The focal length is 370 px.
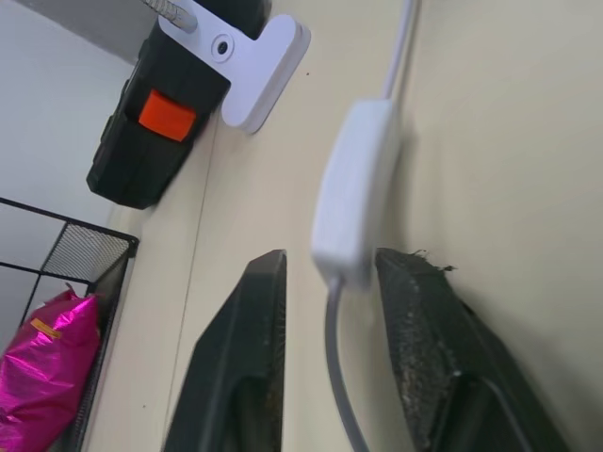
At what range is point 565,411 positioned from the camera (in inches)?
2.84

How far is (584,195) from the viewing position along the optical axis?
0.266 ft

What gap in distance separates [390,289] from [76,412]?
42.0cm

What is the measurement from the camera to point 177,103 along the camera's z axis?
0.312m

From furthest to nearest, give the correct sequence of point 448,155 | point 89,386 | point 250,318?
point 89,386, point 448,155, point 250,318

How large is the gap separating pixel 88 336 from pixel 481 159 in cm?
40.7

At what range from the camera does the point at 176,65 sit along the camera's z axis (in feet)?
0.962

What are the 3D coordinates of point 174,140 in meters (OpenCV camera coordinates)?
(-0.115, -0.080, 0.332)

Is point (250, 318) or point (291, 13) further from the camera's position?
point (291, 13)

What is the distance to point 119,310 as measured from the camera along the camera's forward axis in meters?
0.382

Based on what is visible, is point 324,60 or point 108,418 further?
point 108,418

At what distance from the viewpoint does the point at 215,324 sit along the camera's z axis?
2.74 inches

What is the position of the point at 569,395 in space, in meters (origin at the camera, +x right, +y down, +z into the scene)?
(0.052, 0.032, 0.073)

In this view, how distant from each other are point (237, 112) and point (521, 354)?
202 millimetres

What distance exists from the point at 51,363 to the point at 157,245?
0.538 feet

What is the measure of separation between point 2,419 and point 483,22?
46.6 cm

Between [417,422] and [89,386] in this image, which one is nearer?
[417,422]

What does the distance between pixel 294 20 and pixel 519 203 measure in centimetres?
17.7

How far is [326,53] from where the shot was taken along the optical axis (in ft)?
0.648

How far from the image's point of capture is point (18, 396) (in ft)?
1.141

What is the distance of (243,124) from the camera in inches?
9.11

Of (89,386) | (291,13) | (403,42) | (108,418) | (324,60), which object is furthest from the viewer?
(89,386)

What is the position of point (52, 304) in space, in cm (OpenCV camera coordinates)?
(-27.3, 8.1, 39.9)
